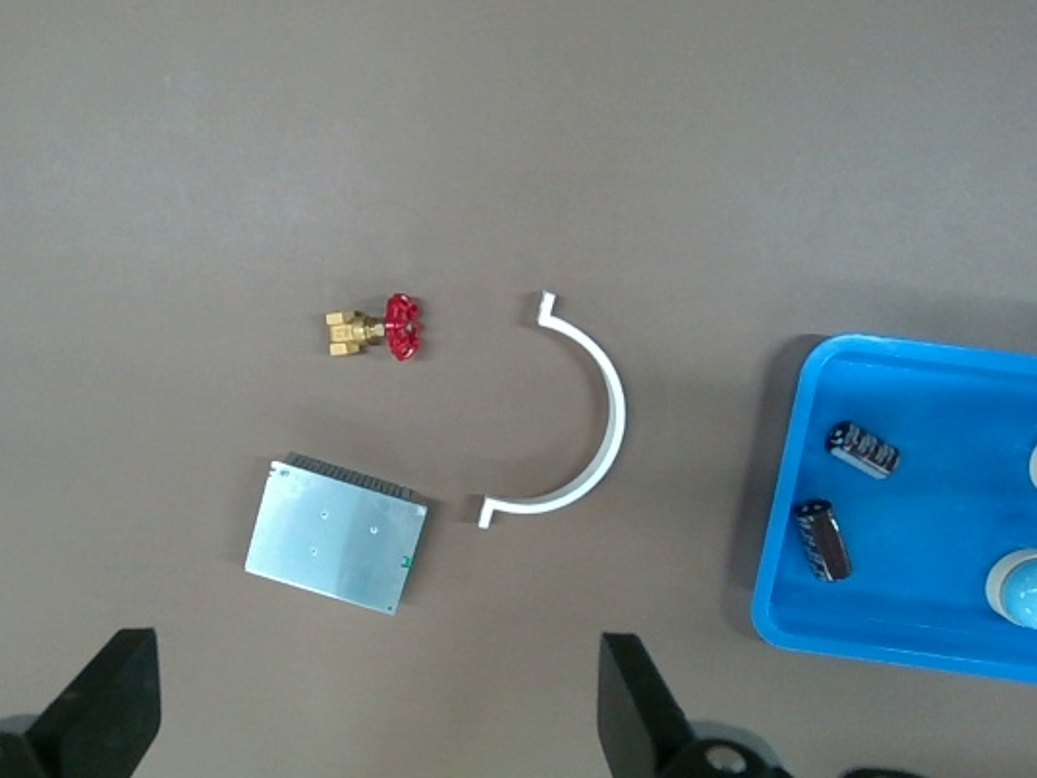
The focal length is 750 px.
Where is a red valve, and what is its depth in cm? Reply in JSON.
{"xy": [404, 325], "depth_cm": 57.3}
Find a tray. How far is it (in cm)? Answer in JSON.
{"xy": [927, 527], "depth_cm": 61.9}
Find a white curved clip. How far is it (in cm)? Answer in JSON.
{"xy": [545, 502], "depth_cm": 60.9}
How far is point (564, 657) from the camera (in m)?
0.655
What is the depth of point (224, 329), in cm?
62.3
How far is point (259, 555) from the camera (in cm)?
61.5
